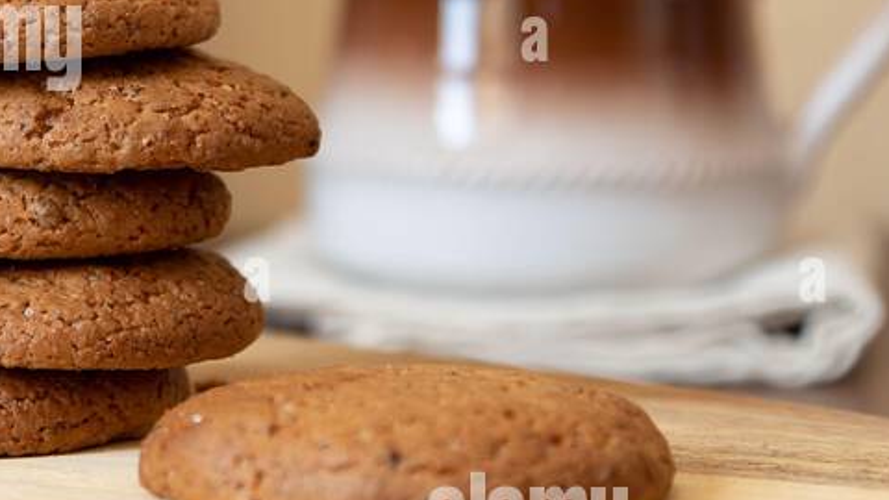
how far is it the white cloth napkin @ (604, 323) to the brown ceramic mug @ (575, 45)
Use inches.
2.2 inches
